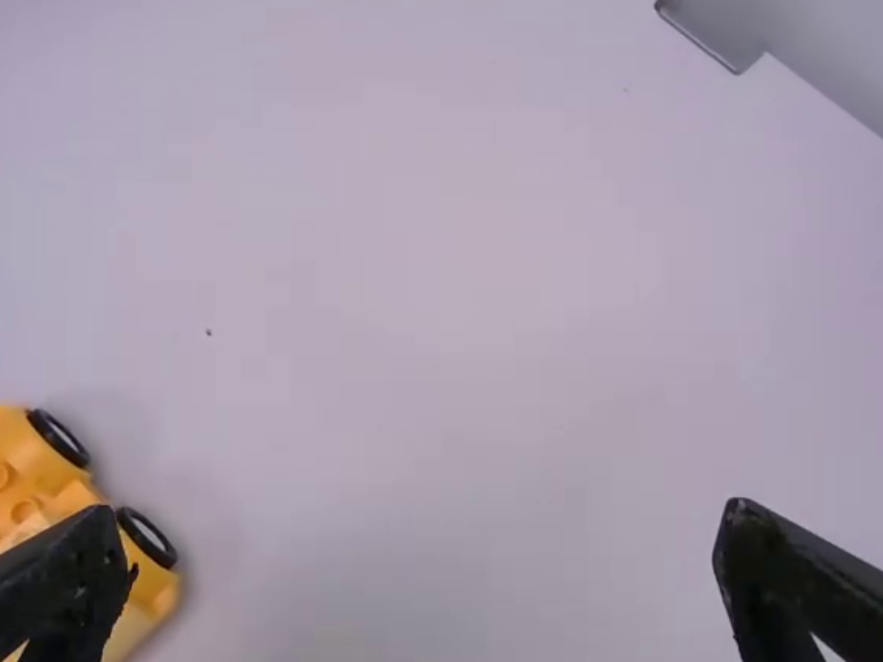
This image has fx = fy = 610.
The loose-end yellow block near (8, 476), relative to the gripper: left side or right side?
Left.

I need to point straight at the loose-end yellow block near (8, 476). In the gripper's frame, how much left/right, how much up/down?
13.3 centimetres to the left and 6.0 centimetres down.

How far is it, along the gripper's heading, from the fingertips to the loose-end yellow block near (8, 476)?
8.2 centimetres.

